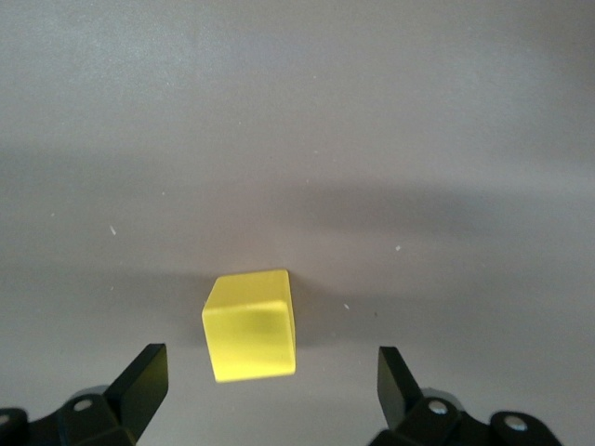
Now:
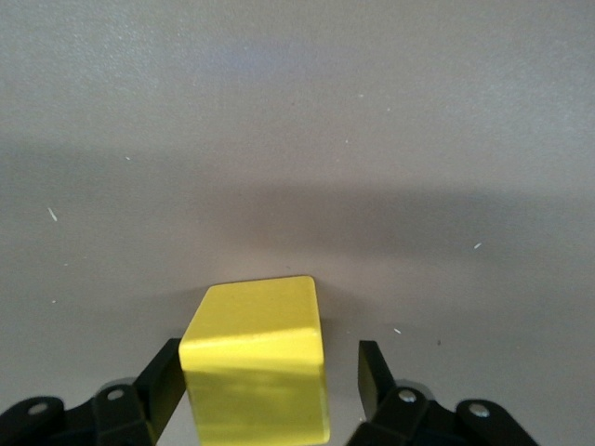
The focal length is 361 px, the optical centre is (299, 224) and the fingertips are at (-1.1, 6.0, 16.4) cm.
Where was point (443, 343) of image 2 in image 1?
[379, 315]
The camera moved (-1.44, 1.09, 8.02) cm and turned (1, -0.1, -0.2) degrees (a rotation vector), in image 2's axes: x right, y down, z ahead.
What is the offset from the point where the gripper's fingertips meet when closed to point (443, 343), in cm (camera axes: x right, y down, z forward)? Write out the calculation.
Match in image 1: (379, 315)
Lens distortion: small
Corrected for the turn = (379, 315) rotated by (-1, 0.1, 0.2) degrees = (380, 322)
Disparity in x = 380 - 443 = -63 px
Pixels from centre = 380 - 299 = 81 px
Depth = (focal length * move right - pixels from centre * move ahead) / disparity = (361 * (-1.44) - 81 * 8.02) / (-63) = (-519.84 - 649.62) / (-63) = -1169.46 / (-63) = 18.6 cm
Right of the camera = (x - centre x) * depth / focal length = (443 - 299) * 18.6 / 361 = 7.4 cm
Down from the camera = (y - centre y) * depth / focal length = (343 - 224) * 18.6 / 361 = 6.1 cm
From the fingertips = (right, down, depth) - fingertips = (7.4, 6.1, 18.6) - (-1.1, 6.0, 16.4) = (8.5, 0.1, 2.2) cm
If I closed now, would that point be between the fingertips? no
